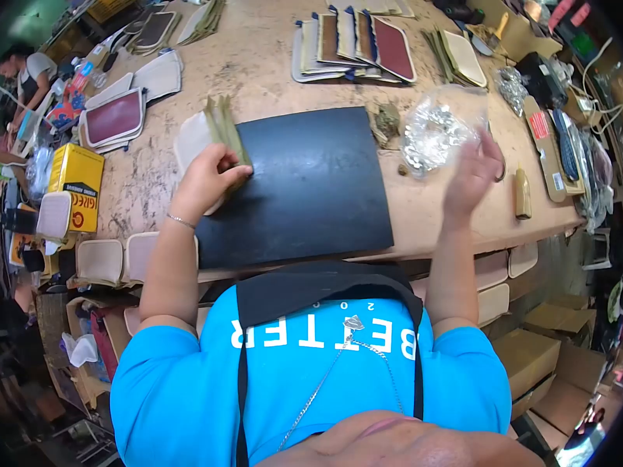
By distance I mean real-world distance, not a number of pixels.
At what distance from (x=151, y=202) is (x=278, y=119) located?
35.0 cm

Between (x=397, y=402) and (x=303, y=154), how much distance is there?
16.65 inches

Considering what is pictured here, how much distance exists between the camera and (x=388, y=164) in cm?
46.2

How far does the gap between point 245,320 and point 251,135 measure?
36.0 centimetres

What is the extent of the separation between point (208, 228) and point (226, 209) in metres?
0.053

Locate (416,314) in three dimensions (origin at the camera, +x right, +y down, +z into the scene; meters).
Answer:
(0.129, 0.099, 0.262)

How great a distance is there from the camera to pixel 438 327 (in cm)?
32.4

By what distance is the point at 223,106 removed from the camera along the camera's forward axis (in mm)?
453

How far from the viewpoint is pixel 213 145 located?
333 millimetres

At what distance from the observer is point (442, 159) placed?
39.5 cm

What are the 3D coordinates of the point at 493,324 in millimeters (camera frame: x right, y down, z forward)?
(1171, 581, 1114)

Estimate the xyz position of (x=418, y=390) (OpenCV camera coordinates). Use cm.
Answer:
(10.3, 14.8, 17.4)

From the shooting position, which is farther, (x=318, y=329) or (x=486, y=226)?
(x=486, y=226)

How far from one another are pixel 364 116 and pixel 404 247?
10.97 inches

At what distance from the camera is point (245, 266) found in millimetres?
443

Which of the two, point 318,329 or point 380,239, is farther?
point 380,239

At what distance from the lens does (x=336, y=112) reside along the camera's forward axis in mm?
446

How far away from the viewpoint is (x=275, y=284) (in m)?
0.295

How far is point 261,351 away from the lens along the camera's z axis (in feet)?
0.715

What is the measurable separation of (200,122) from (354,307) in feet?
1.475
